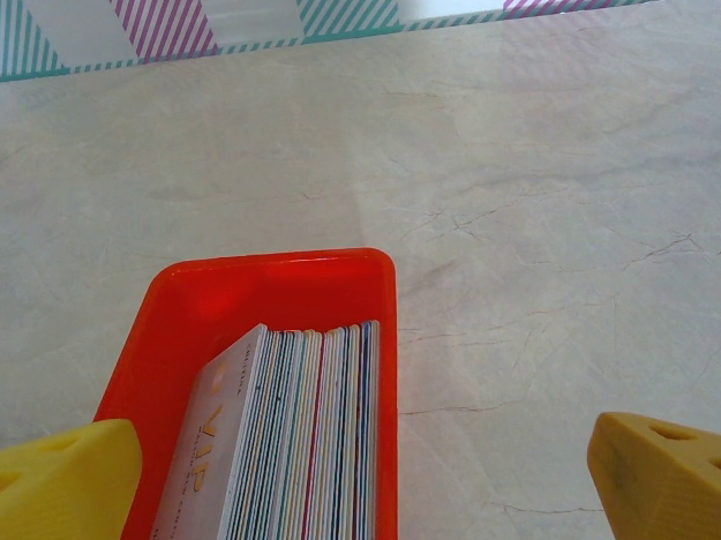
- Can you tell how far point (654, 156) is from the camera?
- Looks like 23.5 cm.
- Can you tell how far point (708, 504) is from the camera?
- Looks like 6.4 cm.
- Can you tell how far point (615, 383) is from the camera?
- Looks like 16.4 cm.
